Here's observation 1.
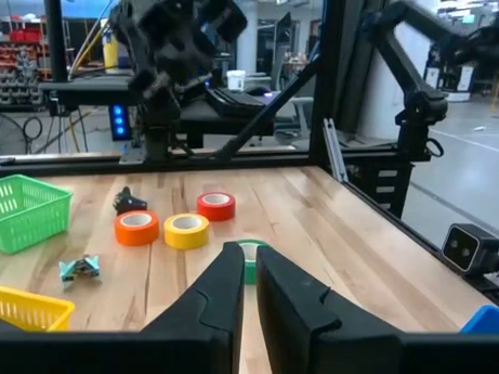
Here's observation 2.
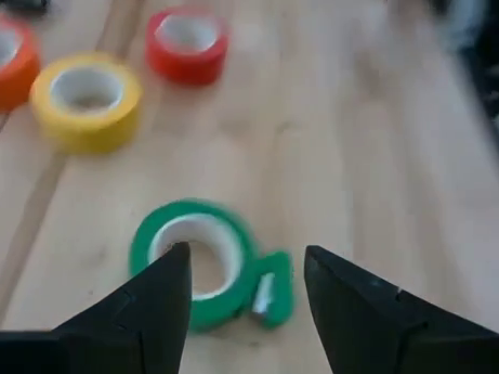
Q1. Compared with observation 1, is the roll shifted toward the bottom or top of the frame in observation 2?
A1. top

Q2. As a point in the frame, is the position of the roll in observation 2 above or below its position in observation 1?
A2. above

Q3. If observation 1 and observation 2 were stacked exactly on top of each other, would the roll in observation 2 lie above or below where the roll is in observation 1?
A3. above

